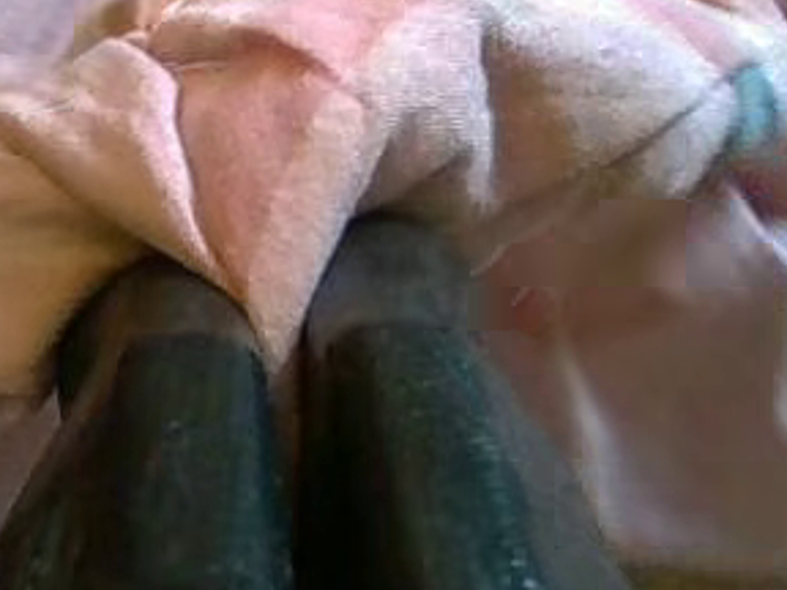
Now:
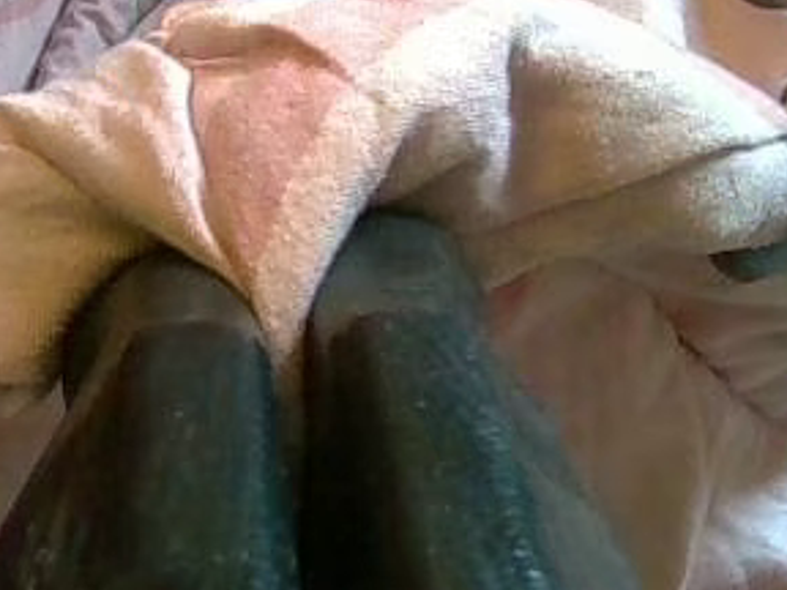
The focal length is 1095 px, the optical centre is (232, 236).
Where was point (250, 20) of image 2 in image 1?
moved
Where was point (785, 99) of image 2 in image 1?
out of view
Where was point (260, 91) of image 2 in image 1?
moved
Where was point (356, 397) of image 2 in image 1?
on the gripper
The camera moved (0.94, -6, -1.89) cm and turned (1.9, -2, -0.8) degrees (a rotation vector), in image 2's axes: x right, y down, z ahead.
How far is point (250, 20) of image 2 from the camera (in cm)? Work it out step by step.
In image 1: it moved, so can't triangulate
Depth by eye ~ 9.5 cm
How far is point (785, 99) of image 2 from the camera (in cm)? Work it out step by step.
In image 1: out of view, so can't triangulate
Depth by eye ~ 47.3 cm
